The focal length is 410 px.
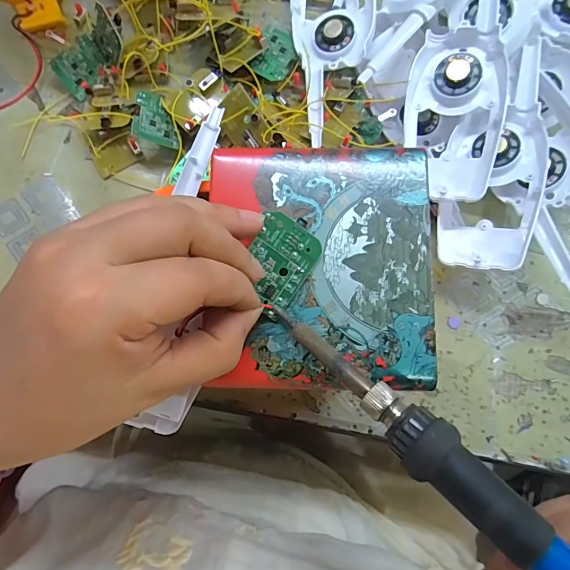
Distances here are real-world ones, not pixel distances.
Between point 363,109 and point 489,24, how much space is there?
89 millimetres

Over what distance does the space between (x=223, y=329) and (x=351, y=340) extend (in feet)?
0.196

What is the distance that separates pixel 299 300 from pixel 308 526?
19.9cm

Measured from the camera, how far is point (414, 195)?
197mm

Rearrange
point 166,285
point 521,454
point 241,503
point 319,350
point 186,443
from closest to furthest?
point 166,285 < point 319,350 < point 521,454 < point 241,503 < point 186,443

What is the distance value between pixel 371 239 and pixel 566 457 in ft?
0.653

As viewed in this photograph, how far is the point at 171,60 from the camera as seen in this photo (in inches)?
12.50

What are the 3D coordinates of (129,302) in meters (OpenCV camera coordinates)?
(-0.047, 0.005, 0.126)

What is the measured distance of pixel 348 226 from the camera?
0.196 m

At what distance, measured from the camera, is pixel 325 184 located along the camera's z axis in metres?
0.200

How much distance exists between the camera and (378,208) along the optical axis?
0.197m

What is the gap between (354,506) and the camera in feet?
1.081

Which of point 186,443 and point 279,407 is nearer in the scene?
point 279,407

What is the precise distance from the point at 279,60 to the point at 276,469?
12.44 inches

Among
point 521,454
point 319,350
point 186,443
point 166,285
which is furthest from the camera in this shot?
point 186,443

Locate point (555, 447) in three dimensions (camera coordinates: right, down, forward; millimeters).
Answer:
(171, 102, 261)

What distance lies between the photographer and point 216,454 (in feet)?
1.118

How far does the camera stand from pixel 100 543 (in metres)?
0.247

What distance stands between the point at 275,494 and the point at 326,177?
241 mm

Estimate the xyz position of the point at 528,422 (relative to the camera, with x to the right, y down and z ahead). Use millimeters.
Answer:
(156, 88, 264)

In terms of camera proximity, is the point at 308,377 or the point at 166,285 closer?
the point at 166,285

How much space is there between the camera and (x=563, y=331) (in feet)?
0.898

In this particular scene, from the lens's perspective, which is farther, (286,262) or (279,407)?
(279,407)
